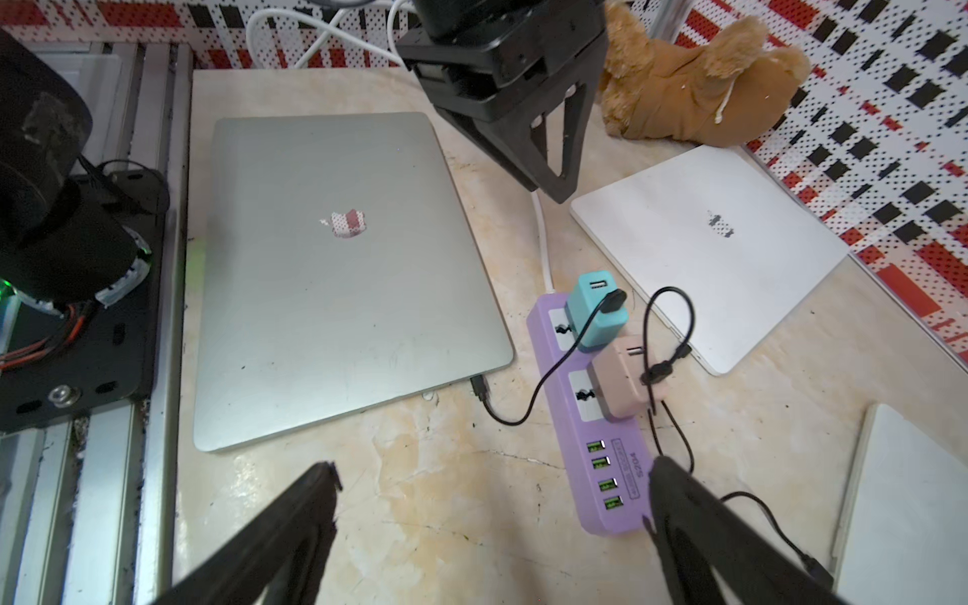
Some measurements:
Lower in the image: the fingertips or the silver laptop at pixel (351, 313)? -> The fingertips.
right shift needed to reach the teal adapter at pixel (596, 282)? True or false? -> True.
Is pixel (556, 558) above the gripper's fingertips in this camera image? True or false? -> False.
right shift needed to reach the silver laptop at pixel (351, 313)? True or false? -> False.
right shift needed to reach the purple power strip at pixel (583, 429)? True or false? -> True.
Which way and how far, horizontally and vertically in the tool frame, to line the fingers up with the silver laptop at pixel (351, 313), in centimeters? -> Left 10.6 cm; down 4.0 cm.
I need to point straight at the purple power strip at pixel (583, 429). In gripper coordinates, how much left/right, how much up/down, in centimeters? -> Right 6.5 cm; down 9.0 cm.
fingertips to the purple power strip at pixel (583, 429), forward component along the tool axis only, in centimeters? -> 10.7 cm.
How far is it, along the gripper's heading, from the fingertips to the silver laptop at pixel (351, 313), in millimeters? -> 167 mm.
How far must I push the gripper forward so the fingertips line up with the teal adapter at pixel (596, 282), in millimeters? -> 156 mm.
